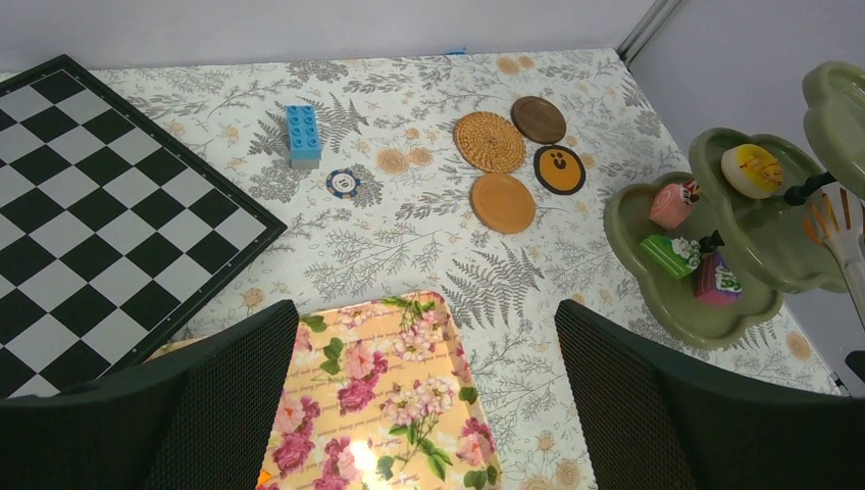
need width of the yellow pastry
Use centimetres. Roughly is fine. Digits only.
7
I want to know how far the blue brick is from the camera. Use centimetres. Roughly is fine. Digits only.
49
